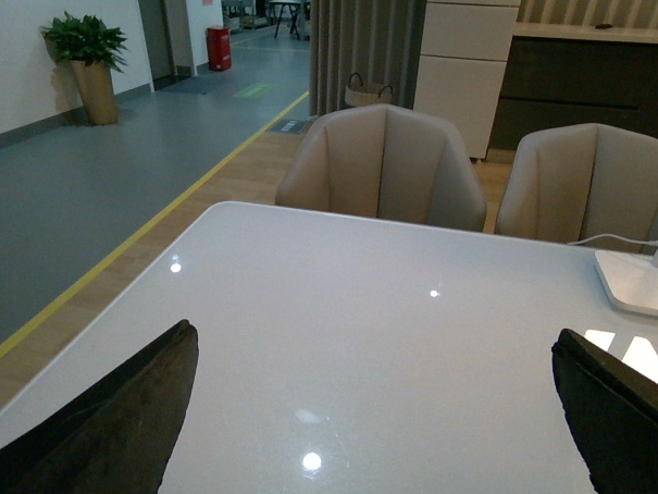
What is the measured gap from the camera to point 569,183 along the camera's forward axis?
876 millimetres

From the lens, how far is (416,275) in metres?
0.719

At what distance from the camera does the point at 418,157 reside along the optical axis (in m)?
0.910

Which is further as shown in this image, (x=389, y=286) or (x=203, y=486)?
(x=389, y=286)

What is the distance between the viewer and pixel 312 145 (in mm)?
916

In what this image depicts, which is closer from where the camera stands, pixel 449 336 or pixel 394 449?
pixel 394 449

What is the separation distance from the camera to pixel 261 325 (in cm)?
59.6

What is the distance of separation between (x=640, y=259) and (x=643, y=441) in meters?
0.847

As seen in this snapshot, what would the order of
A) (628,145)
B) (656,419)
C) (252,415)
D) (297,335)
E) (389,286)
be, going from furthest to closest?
(628,145)
(389,286)
(297,335)
(252,415)
(656,419)

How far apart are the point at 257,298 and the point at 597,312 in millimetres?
511

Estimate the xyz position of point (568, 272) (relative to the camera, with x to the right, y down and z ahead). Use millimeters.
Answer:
(418, 45, 749)

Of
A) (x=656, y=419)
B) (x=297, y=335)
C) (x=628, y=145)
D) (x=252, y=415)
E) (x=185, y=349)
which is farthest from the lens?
(x=628, y=145)

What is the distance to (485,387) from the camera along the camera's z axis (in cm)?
51.2

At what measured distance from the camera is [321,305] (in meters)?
0.641

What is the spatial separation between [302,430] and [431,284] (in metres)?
0.336

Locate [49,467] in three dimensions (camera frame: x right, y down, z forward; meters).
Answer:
(-0.038, 0.030, 0.059)

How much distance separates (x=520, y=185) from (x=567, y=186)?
0.105m

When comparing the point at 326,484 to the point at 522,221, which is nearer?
the point at 326,484

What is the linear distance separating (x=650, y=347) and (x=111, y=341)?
2.367 feet

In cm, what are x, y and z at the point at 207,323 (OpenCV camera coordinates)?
(-16.7, 10.6, 59.8)

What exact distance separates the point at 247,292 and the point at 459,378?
327 mm

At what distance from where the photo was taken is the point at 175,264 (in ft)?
2.362

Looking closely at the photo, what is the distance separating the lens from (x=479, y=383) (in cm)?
51.8
